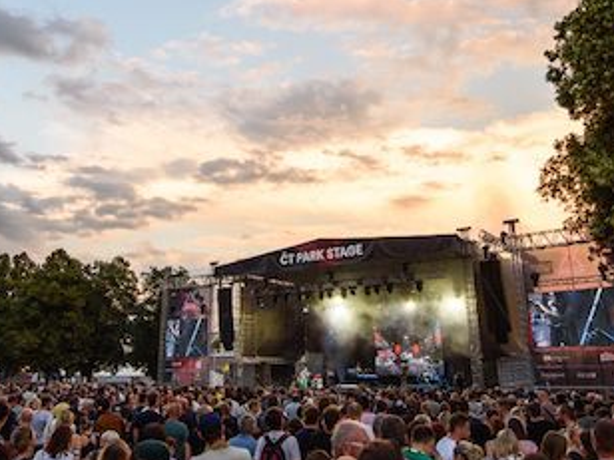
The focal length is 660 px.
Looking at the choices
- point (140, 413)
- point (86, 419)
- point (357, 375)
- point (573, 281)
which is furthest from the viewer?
point (357, 375)

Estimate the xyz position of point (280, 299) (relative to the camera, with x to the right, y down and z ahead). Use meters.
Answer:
(-1.98, 4.47, 44.46)

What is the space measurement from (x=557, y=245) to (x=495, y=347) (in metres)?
7.35

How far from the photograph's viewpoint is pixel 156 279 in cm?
7029

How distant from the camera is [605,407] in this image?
1363 centimetres

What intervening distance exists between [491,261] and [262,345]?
16259 millimetres

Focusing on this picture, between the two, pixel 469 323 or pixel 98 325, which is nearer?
pixel 469 323

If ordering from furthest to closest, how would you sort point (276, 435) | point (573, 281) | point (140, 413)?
1. point (573, 281)
2. point (140, 413)
3. point (276, 435)

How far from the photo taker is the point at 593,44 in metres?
12.3

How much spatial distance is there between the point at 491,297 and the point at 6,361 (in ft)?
139

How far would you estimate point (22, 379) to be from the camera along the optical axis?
56427mm

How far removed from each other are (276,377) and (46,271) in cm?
2447

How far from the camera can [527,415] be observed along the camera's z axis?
40.9ft

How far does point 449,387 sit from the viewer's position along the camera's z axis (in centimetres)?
3596

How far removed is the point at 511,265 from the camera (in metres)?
37.0

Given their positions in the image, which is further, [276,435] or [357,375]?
[357,375]

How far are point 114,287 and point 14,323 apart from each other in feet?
31.0

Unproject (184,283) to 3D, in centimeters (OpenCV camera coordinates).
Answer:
(-867, 358, 4568)

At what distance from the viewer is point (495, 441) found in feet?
24.3

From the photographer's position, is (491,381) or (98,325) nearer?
(491,381)

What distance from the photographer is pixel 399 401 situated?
17316 mm

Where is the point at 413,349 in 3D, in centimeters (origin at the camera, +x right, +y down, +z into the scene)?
(589, 663, 3884)

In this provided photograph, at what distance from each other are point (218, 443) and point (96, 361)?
58.6 m
